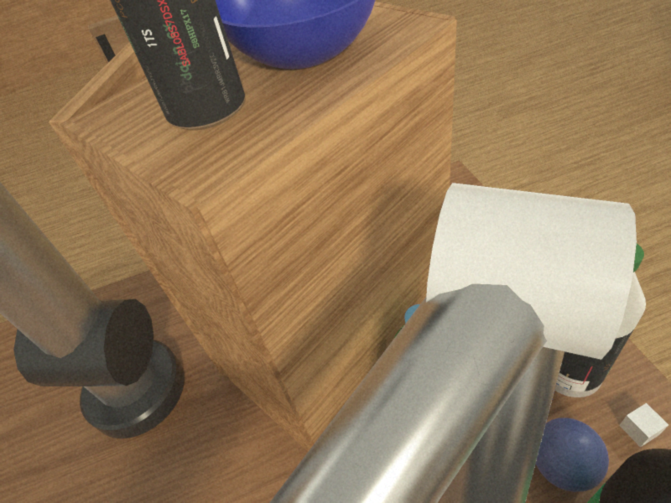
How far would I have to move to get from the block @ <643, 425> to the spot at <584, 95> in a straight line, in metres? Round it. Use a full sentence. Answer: The straight-line distance between the block @ <643, 425> and the spot at <584, 95> is 2.14 m.
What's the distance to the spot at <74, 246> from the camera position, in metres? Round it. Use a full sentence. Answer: The depth of the spot at <74, 246> is 2.03 m.
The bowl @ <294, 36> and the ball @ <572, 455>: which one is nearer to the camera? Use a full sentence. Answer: Of the ball @ <572, 455> and the bowl @ <294, 36>, the one nearer the lens is the bowl.
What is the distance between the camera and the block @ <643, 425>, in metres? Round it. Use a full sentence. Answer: Seen from the camera, the block @ <643, 425> lies at a depth of 0.48 m.
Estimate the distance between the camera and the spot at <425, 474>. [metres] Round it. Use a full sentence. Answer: Measured from the camera, the spot at <425, 474> is 0.19 m away.
